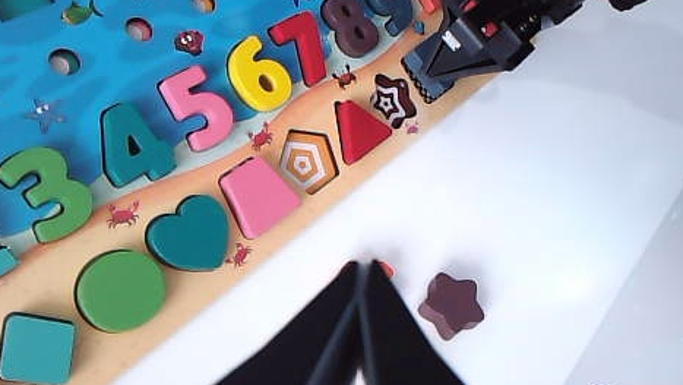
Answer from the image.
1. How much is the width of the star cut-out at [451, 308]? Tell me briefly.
I'd put it at 34 millimeters.
